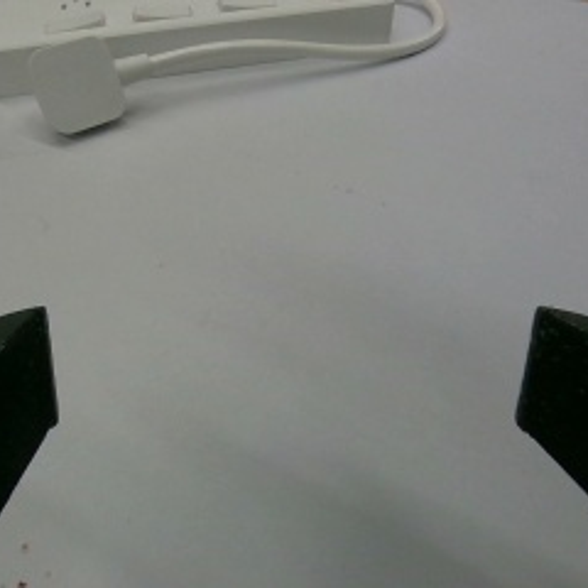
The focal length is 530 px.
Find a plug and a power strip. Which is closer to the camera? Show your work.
Plug: pixel (79, 79), depth ~ 22.9 cm
Power strip: pixel (140, 25), depth ~ 26.3 cm
Comparison: 22.9 < 26.3
Answer: plug
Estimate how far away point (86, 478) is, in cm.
13.6
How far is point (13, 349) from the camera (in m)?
0.08
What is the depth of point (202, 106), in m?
0.26
